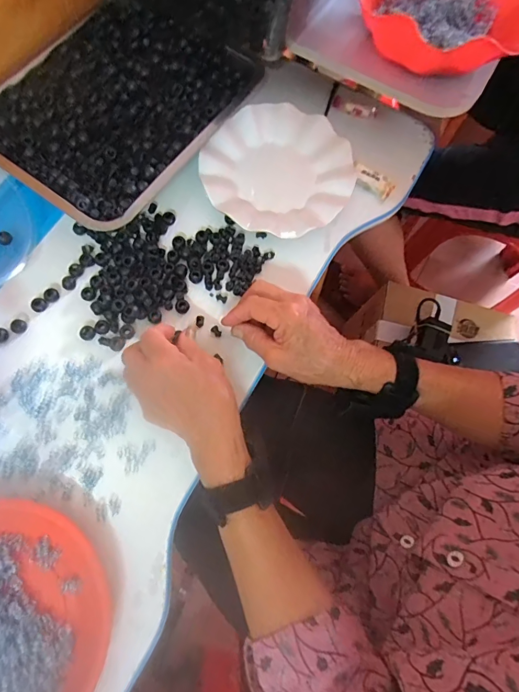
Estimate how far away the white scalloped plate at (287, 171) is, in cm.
48.3
